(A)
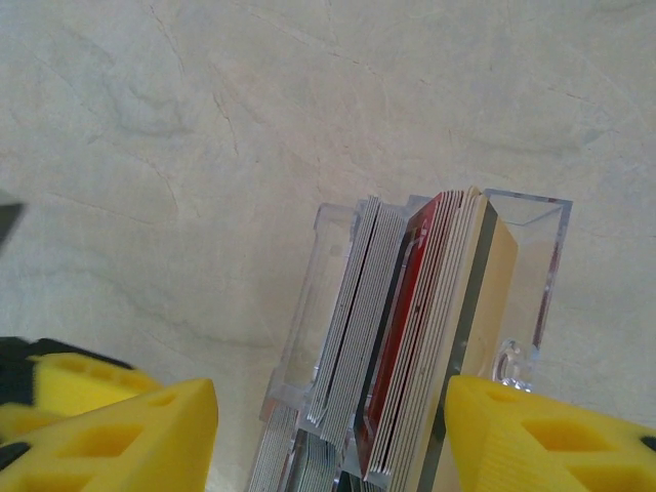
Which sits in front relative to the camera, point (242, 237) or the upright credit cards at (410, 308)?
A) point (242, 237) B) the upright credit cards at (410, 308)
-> B
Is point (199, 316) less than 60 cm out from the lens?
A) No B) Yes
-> B
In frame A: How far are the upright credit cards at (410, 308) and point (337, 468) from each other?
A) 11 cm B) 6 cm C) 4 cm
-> B
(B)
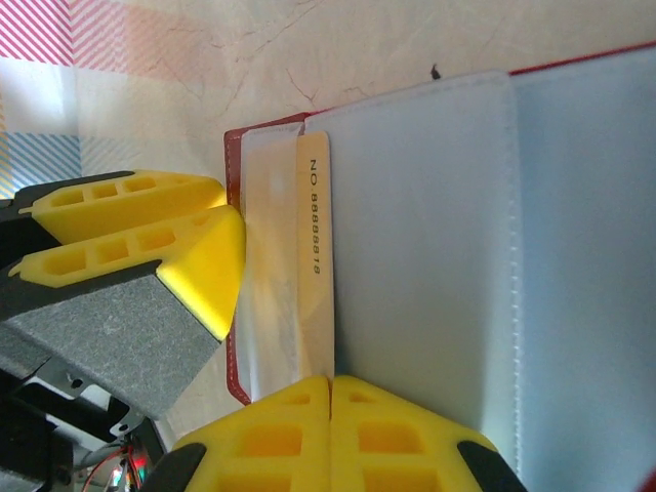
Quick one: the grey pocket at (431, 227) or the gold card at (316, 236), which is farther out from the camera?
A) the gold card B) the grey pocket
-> A
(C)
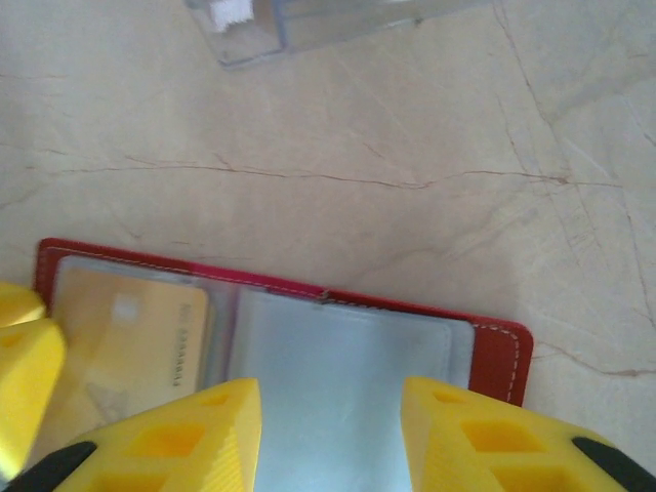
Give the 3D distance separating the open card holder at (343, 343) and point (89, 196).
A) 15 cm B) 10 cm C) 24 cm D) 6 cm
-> B
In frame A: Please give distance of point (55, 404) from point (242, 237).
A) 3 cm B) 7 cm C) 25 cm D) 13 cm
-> D
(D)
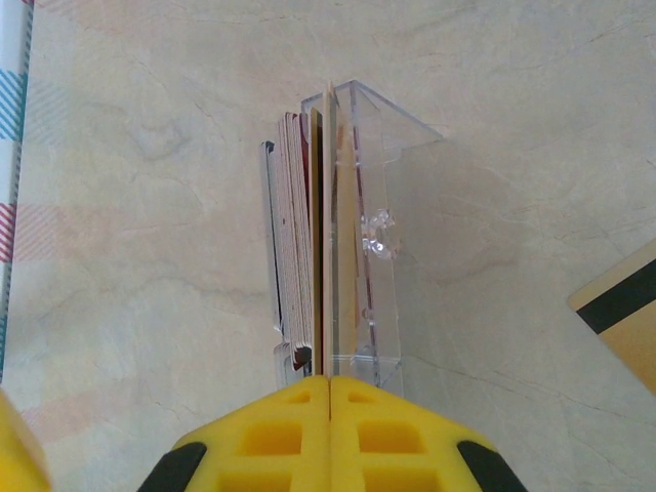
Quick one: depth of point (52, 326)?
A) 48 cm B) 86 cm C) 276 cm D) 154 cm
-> A
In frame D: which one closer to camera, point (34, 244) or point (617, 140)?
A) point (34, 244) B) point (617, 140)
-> B
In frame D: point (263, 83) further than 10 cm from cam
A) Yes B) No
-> A
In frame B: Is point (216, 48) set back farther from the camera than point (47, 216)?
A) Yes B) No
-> A
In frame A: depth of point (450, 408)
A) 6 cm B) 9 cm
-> B
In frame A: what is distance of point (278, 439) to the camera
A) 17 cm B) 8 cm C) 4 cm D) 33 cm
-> A
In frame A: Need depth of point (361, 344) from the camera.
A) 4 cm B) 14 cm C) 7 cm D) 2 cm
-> B
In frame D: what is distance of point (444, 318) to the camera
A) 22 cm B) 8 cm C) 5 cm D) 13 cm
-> A
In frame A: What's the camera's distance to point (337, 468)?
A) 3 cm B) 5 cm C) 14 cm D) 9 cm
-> C
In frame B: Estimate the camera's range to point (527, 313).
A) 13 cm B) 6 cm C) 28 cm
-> B
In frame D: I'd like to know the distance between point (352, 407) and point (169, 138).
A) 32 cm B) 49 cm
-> A
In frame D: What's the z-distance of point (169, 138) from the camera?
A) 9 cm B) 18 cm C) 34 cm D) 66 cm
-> C
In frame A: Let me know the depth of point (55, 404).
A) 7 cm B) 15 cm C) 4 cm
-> B
